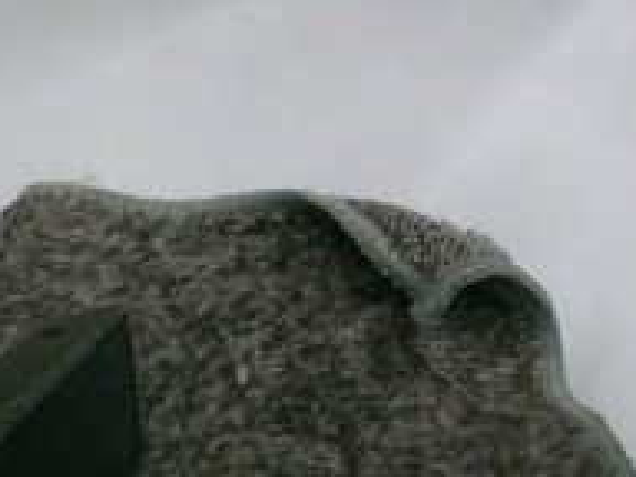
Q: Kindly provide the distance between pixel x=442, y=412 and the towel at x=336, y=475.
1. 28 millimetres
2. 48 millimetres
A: 1. 28 millimetres
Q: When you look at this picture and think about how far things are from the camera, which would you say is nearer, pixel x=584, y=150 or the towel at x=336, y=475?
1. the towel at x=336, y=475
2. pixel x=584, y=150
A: 1. the towel at x=336, y=475
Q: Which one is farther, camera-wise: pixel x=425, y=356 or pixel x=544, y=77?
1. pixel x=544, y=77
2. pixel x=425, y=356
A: 1. pixel x=544, y=77
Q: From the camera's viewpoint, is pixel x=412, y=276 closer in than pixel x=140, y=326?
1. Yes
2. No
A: 1. Yes
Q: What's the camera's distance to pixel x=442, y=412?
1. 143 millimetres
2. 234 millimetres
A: 1. 143 millimetres
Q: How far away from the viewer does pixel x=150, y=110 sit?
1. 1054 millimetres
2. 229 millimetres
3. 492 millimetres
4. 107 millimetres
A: 2. 229 millimetres
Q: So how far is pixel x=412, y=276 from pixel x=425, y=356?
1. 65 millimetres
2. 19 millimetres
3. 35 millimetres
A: 2. 19 millimetres
